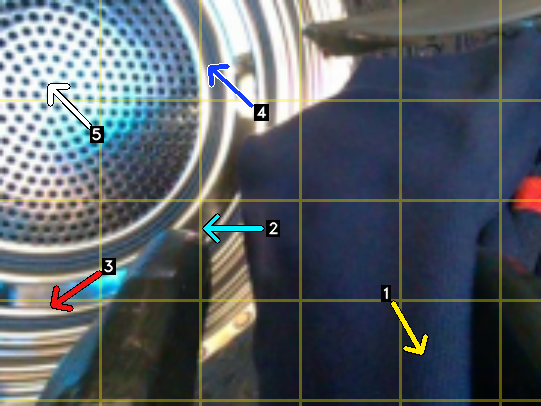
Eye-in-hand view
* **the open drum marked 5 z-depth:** 479mm.
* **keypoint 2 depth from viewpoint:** 565mm.
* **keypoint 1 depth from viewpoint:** 66mm.
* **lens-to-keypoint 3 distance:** 494mm.
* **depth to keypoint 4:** 533mm.
